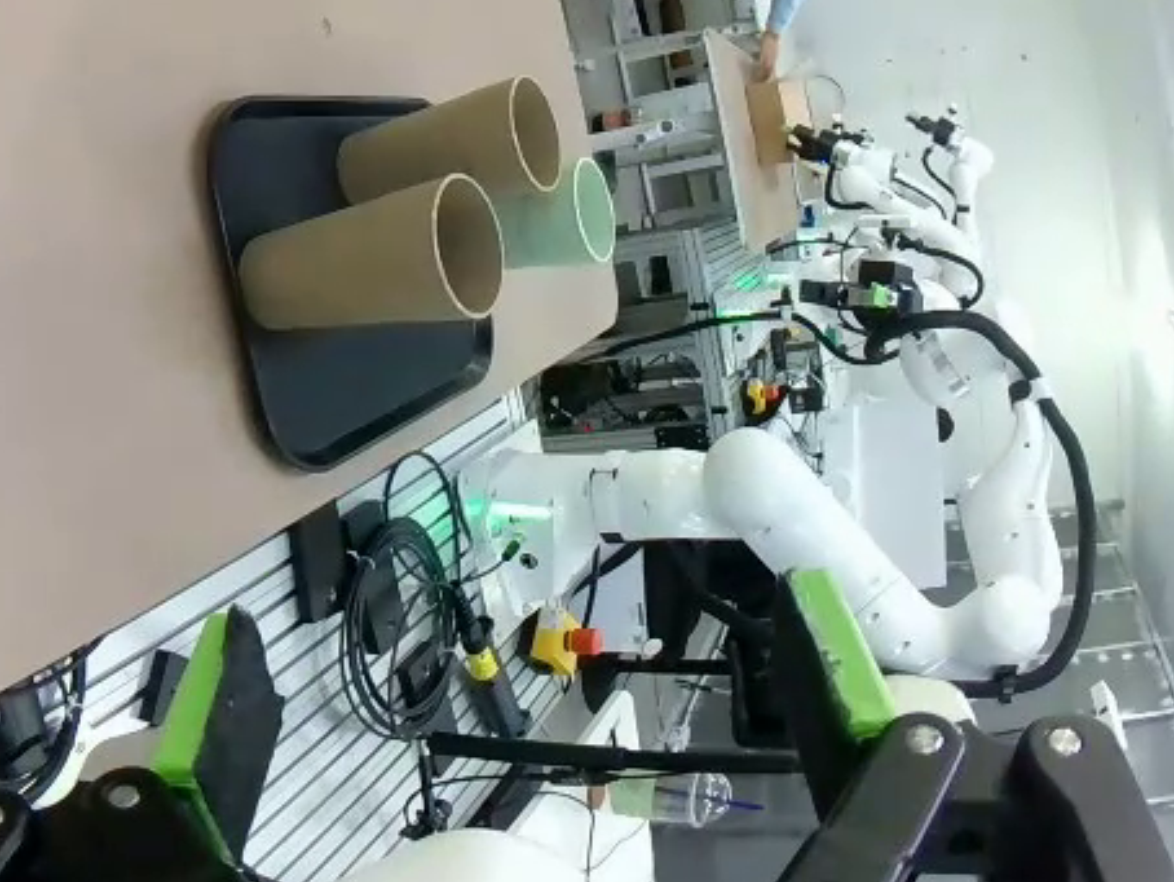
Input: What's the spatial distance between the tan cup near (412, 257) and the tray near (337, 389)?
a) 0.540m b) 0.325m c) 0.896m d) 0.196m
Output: d) 0.196m
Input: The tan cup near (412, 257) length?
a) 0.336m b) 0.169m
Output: b) 0.169m
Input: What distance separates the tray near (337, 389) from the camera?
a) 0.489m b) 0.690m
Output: b) 0.690m
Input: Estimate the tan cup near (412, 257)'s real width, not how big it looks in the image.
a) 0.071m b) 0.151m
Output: a) 0.071m
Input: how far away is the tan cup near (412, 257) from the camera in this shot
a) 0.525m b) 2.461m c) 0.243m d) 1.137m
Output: a) 0.525m
